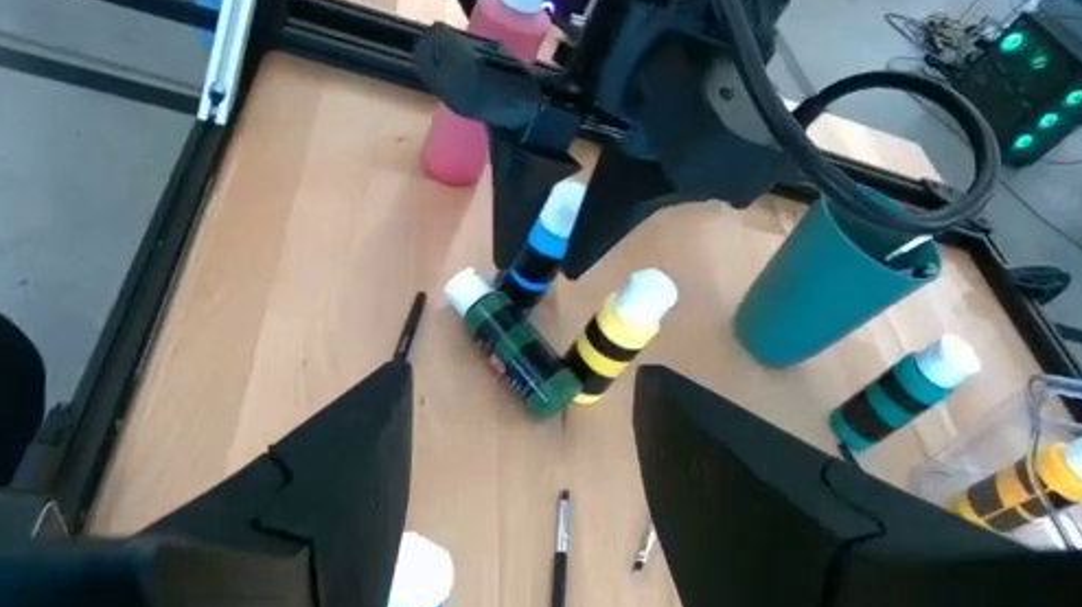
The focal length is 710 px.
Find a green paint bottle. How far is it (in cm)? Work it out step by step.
Pixel: (524, 358)
Endpoints: (454, 276), (564, 407)
Span in pixels = sqrt((564 - 454)^2 + (407 - 276)^2) = 171 px
Actual span: about 10.2 cm
Depth = focal length * actual span / span in pixels = 710 * 10.2 / 171 = 42.4 cm
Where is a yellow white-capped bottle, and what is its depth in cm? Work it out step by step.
Pixel: (623, 329)
Endpoints: (596, 316), (637, 352)
Span in pixels = sqrt((637 - 596)^2 + (352 - 316)^2) = 55 px
Actual span: about 3.0 cm
Depth = focal length * actual span / span in pixels = 710 * 3.0 / 55 = 38.7 cm
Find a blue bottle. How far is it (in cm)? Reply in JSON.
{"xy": [421, 581], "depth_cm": 23.9}
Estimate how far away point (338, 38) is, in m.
0.584
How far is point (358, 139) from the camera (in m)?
0.534
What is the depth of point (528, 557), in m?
0.365
